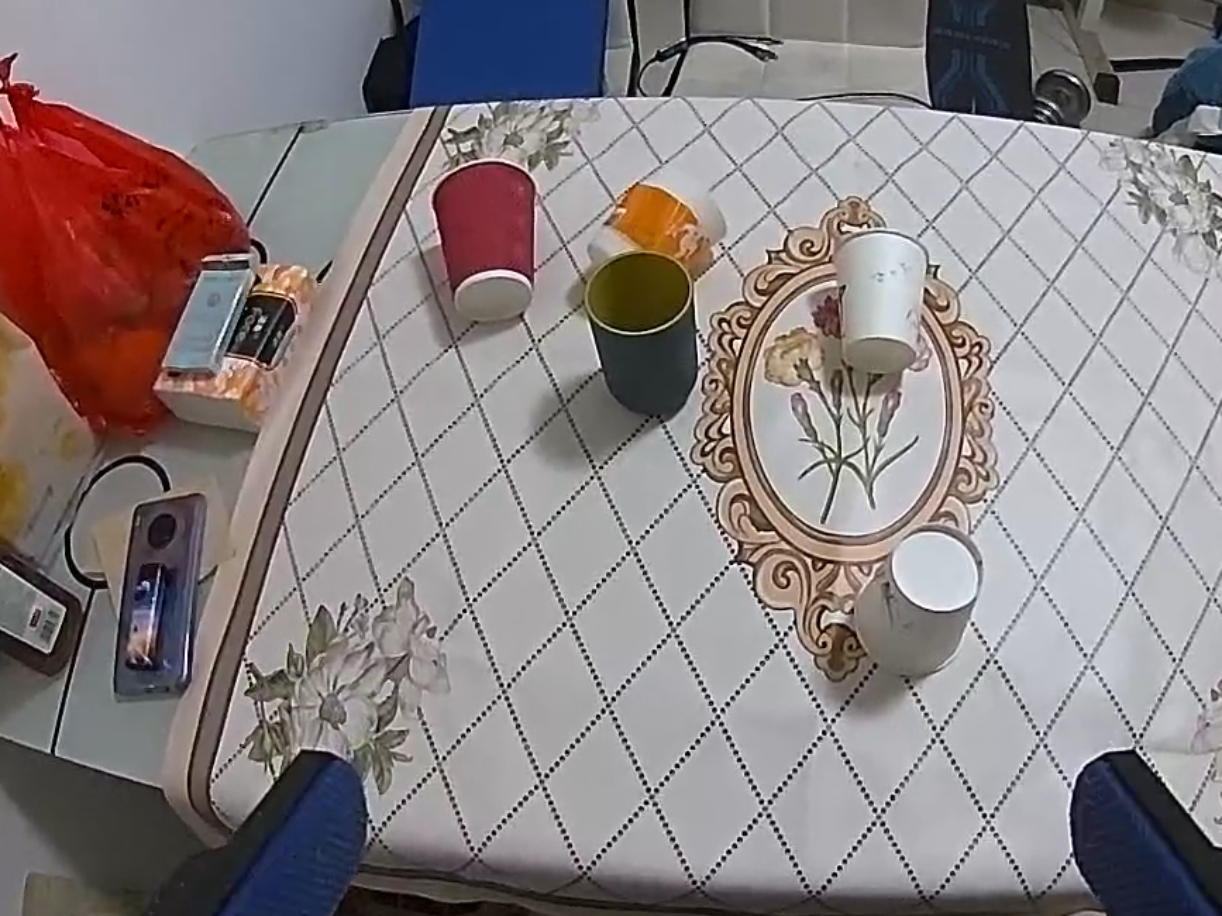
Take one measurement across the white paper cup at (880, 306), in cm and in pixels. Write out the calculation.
True size ≈ 11.0 cm
Edges: (880, 227), (880, 378)
Size in pixels = 378 - 227 = 151 px
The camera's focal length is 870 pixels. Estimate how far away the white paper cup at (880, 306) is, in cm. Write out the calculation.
Distance from the camera = focal length * true size / size in pixels = 870 * 11.0 / 151 = 63.4 cm
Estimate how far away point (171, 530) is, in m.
0.569
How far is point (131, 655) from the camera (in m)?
0.511
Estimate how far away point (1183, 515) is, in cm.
55.7
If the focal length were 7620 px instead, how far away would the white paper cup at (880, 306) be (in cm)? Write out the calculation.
Distance from the camera = focal length * true size / size in pixels = 7620 * 11.0 / 151 = 555.1 cm
